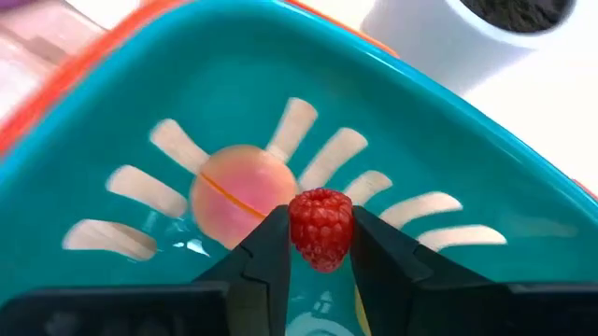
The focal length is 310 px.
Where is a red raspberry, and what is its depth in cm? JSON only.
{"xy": [321, 227], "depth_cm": 9.7}
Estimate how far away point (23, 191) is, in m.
0.101
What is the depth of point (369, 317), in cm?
8.4
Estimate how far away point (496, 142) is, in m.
0.121
